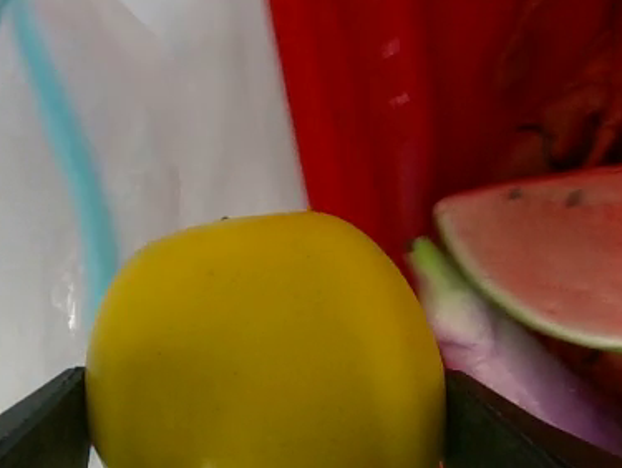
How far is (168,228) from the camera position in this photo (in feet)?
1.093

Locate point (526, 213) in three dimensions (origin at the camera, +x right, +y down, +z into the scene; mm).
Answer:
(74, -7, 230)

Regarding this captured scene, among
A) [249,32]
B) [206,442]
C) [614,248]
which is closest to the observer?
[206,442]

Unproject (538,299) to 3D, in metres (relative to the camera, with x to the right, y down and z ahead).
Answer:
(0.075, 0.022, 0.218)

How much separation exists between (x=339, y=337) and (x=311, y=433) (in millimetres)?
18

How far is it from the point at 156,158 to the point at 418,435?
246mm

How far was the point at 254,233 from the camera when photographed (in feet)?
0.425

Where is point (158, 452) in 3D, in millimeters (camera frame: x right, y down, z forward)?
(-28, 40, 115)

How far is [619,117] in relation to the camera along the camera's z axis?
0.242 metres

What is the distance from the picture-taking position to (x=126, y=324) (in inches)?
4.88

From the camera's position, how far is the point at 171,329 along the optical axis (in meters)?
0.120

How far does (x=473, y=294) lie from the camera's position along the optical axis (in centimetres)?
23.7

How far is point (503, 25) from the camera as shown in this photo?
0.279 metres

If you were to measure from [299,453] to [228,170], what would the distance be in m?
0.224

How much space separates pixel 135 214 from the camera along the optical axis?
337 mm

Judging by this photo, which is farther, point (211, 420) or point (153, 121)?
point (153, 121)

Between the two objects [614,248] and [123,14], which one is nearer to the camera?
[614,248]

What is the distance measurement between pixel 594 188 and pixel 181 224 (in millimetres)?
192

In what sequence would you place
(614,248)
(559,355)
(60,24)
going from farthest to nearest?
(60,24) → (559,355) → (614,248)

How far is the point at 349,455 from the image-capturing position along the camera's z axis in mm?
115

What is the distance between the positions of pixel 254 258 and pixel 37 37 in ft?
0.914

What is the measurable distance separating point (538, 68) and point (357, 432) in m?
0.205

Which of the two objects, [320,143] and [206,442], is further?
[320,143]
